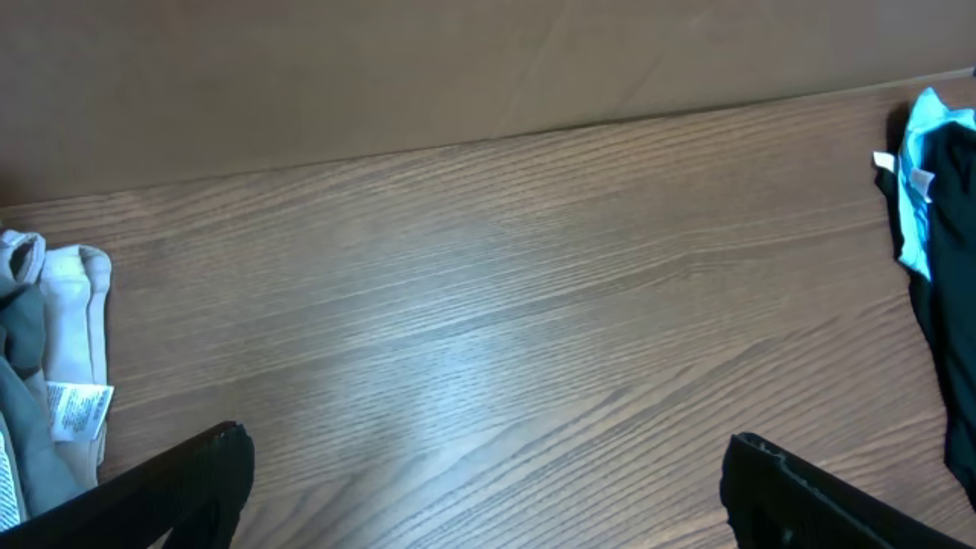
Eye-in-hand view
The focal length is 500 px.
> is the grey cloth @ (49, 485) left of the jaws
Yes
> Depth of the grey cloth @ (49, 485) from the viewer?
Approximately 257 millimeters
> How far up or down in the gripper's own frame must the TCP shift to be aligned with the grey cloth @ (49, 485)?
Down: 140 millimeters
